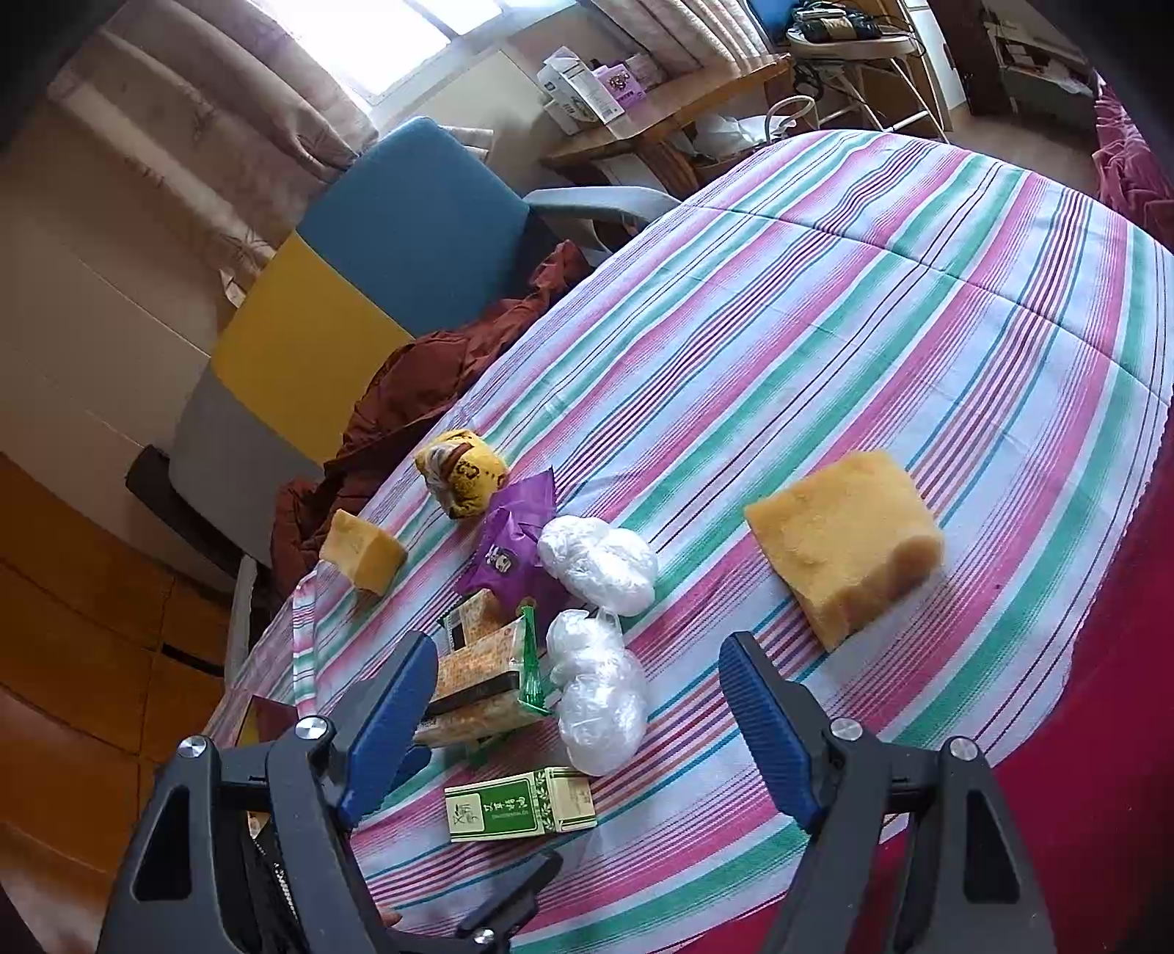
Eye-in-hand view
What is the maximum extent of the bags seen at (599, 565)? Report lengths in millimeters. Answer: approx. 66 millimeters
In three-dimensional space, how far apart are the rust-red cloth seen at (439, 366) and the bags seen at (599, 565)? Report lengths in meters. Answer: approx. 0.446 meters
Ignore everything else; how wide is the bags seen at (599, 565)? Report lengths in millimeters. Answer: approx. 40 millimeters
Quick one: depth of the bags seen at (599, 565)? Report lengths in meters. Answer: approx. 0.213 meters
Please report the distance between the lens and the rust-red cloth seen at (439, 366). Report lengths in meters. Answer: approx. 0.553 meters
